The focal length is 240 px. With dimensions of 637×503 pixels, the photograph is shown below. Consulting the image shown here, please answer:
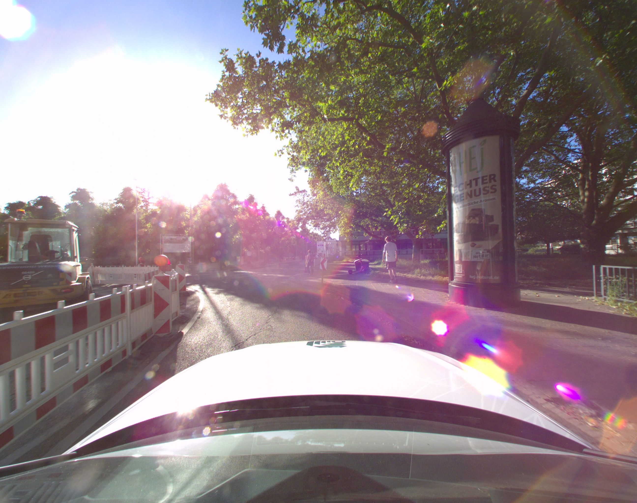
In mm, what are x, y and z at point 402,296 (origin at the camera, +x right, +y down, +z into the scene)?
(2389, 1371, 7193)

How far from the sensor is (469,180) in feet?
18.9

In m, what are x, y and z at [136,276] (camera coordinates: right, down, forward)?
(-9.74, 1.34, 12.43)

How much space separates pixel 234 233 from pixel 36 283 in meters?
20.5

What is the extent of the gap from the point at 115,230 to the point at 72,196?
8715 mm

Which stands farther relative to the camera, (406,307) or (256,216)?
(256,216)

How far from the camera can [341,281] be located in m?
10.8

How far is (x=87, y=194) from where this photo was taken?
31875mm

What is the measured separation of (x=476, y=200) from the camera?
571cm

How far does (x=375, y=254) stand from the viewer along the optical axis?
148 feet

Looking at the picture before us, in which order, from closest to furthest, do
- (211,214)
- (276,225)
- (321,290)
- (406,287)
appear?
(406,287) → (321,290) → (211,214) → (276,225)

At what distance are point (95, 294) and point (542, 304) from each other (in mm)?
8501

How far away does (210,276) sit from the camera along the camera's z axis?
17.3 meters

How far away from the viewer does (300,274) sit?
1629 cm

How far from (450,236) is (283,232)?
41.1 meters

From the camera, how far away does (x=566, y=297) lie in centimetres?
652

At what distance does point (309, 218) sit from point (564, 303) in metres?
23.5

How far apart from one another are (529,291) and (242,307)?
898 centimetres

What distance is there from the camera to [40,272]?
5895 millimetres

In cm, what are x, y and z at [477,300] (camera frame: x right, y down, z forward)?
(363, 117, 562)

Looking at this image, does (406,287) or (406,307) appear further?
(406,287)

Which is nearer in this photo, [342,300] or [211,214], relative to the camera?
[342,300]

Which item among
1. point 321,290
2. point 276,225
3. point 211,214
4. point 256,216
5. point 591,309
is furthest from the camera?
point 276,225
